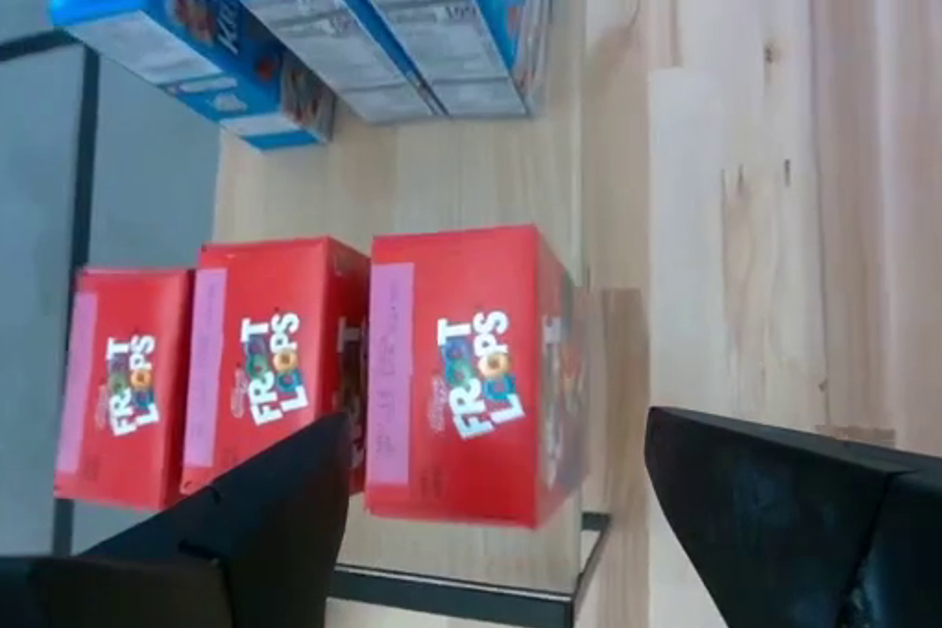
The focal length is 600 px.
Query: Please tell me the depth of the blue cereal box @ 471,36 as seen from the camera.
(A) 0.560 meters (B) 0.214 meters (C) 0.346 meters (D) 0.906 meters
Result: B
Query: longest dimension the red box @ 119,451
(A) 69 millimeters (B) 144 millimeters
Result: A
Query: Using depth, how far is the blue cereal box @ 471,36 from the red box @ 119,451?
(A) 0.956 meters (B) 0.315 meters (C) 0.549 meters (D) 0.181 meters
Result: D
